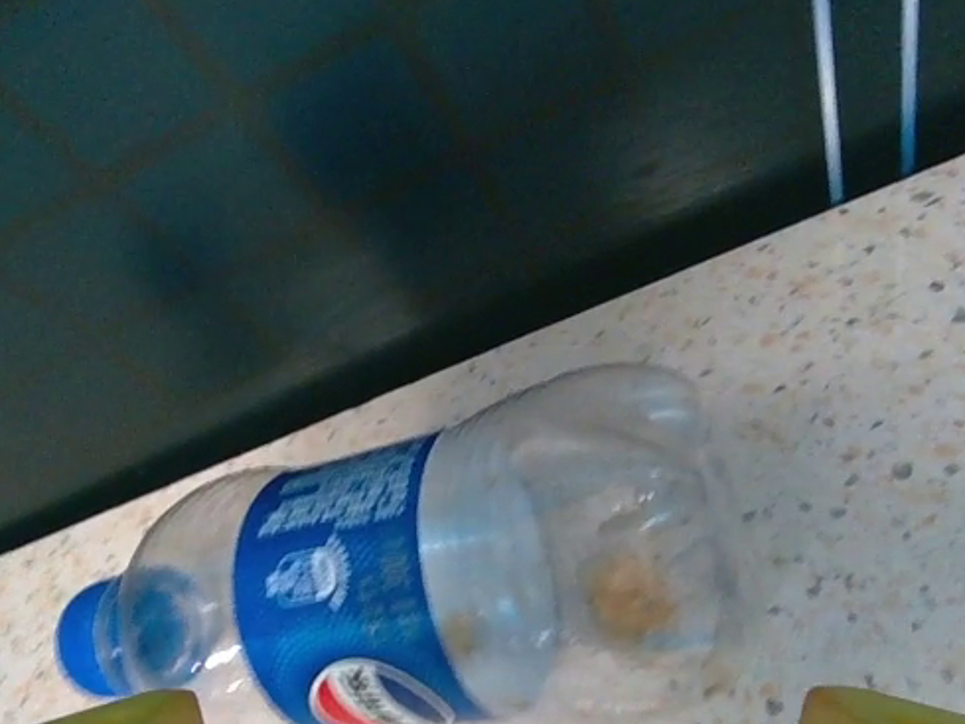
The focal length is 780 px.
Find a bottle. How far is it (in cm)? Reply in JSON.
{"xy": [531, 555], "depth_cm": 12.4}
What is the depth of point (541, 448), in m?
0.134
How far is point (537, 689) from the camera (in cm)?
11.8
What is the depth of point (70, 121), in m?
0.157
